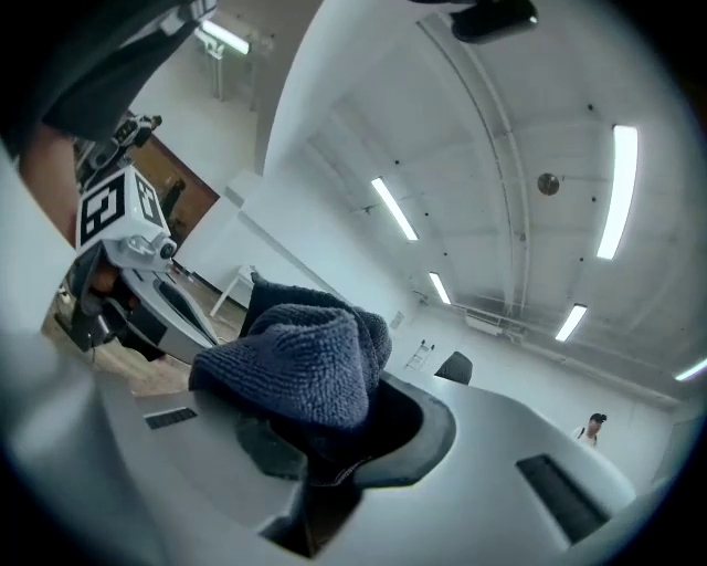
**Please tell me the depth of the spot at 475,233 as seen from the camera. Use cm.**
Approximately 244 cm.

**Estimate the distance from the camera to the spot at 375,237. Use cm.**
Approximately 407 cm.

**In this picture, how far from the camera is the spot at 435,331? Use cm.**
Approximately 460 cm.

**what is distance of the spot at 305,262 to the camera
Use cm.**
Approximately 339 cm.

